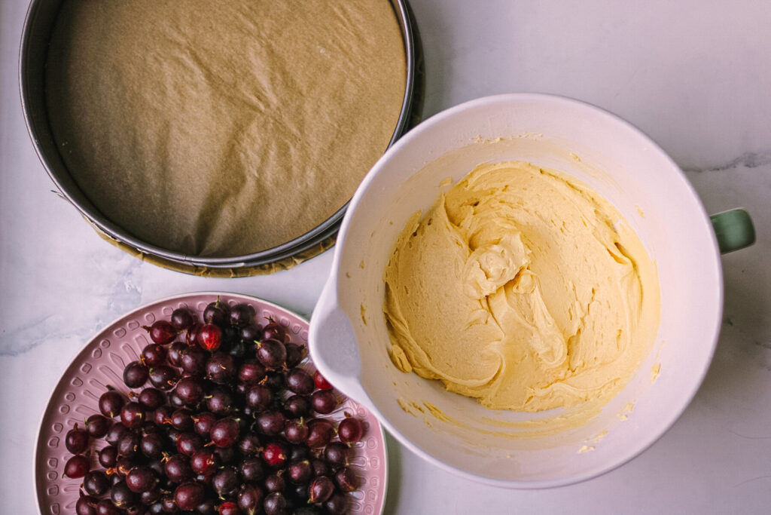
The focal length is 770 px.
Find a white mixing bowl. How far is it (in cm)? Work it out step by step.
Location: (460, 415)
Edge pixels: (352, 396), (688, 184)
Span in the image = sqrt((688 - 352)^2 + (396 - 184)^2) = 397 px
Real span ≈ 25.8 cm
Distance = focal length * real span / span in the image = 770 * 25.8 / 397 = 50.0 cm
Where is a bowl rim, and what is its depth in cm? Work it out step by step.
Location: (706, 259)
Edge pixels: (466, 102), (638, 454)
Span in the image = sqrt((638 - 466)^2 + (454 - 102)^2) = 392 px
Real span ≈ 23.8 cm
Distance = focal length * real span / span in the image = 770 * 23.8 / 392 = 46.8 cm
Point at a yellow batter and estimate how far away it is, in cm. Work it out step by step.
Location: (522, 292)
Edge pixels: (385, 268), (659, 315)
Span in the image = sqrt((659 - 385)^2 + (315 - 268)^2) = 278 px
Real span ≈ 19.9 cm
Distance = focal length * real span / span in the image = 770 * 19.9 / 278 = 55.1 cm
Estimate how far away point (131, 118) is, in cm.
62.2
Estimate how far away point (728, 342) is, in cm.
62.1
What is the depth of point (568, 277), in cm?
55.7
